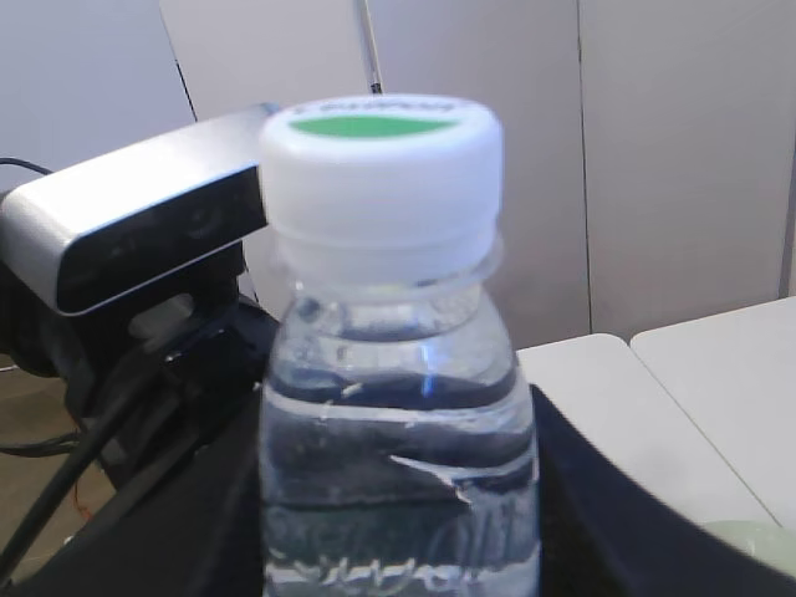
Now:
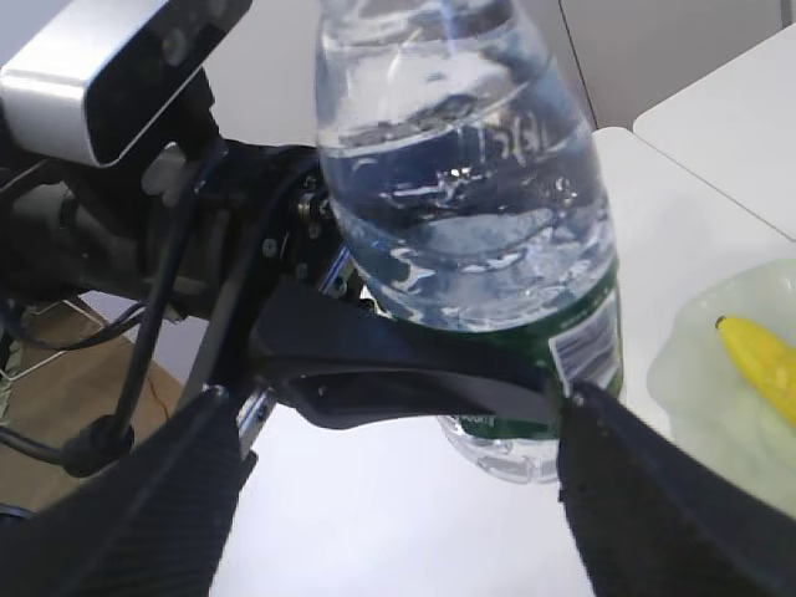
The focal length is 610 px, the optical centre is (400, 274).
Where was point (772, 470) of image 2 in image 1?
out of view
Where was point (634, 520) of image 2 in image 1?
on the gripper
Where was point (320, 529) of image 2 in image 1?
out of view
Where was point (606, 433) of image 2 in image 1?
on the gripper
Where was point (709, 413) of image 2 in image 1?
out of view
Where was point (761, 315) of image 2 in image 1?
hidden
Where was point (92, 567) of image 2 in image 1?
on the gripper
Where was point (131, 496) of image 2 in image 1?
on the gripper
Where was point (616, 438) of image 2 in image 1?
on the gripper
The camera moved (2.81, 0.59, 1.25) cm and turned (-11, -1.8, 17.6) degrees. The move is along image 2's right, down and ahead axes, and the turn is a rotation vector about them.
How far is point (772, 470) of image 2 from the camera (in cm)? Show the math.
Match in image 1: out of view, so can't triangulate
Depth ~ 39.9 cm
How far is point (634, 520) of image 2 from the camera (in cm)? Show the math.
Match in image 1: it moves with the camera, so can't triangulate
Depth ~ 8.8 cm
